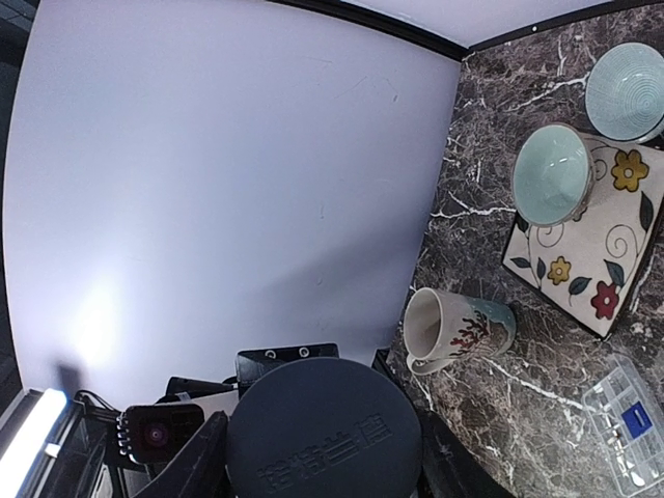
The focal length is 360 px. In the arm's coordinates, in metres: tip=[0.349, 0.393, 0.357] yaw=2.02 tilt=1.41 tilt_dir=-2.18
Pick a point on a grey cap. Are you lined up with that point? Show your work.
Grey cap: pixel (324, 416)
Where the gripper would land, going straight down: right of the image
Offset right in the image ≈ 0.016 m, after correcting for the viewing angle (in raw pixels, the point is left of the landing spot)
Offset up in the image ≈ 0.002 m
Image right, in the arm's axes = (cos(yaw), sin(yaw)) = (cos(2.02), sin(2.02)) = (-0.434, 0.901)
Image up, in the arm's axes = (-sin(yaw), cos(yaw)) = (-0.901, -0.434)
Move = offset right * image right + offset up * image up = 0.016 * (-0.434, 0.901) + 0.002 * (-0.901, -0.434) = (-0.009, 0.014) m
Goal = tip + move = (0.349, 0.393) + (-0.009, 0.014) = (0.340, 0.407) m
Length of the move = sqrt((-0.009)^2 + 0.014^2) = 0.017 m
Lined up (within 0.02 m)? 0.017 < 0.02, so yes
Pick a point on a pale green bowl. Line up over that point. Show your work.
Pale green bowl: pixel (555, 171)
Where the gripper would land, going straight down: right of the image
Offset right in the image ≈ -0.043 m
Offset up in the image ≈ 0.263 m
Image right, in the arm's axes = (cos(yaw), sin(yaw)) = (cos(2.02), sin(2.02)) = (-0.434, 0.901)
Image up, in the arm's axes = (-sin(yaw), cos(yaw)) = (-0.901, -0.434)
Move = offset right * image right + offset up * image up = -0.043 * (-0.434, 0.901) + 0.263 * (-0.901, -0.434) = (-0.218, -0.153) m
Goal = tip + move = (0.349, 0.393) + (-0.218, -0.153) = (0.131, 0.240) m
Length of the move = sqrt((-0.218)^2 + (-0.153)^2) = 0.266 m
Lined up already (within 0.02 m)? 0.266 >= 0.02, so no
